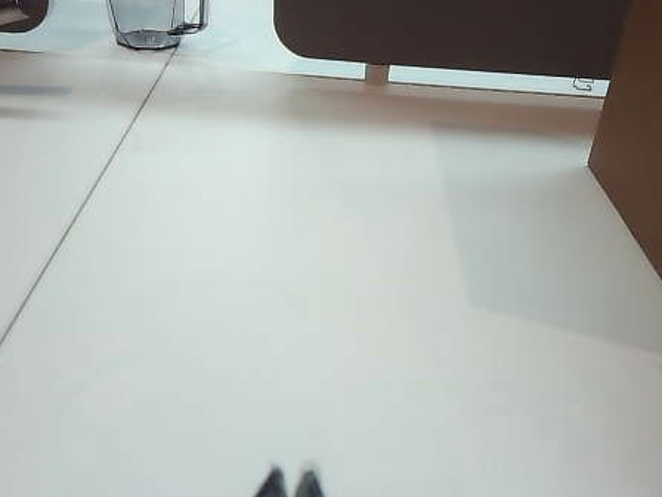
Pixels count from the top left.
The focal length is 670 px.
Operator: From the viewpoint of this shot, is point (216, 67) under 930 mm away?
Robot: Yep
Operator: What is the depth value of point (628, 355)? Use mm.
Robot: 344 mm
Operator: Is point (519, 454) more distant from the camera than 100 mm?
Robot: Yep
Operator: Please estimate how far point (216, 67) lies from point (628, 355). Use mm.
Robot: 465 mm
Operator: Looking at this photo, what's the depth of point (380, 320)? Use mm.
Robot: 353 mm
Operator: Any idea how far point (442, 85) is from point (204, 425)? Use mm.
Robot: 467 mm
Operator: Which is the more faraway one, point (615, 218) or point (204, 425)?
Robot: Point (615, 218)
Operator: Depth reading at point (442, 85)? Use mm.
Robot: 656 mm
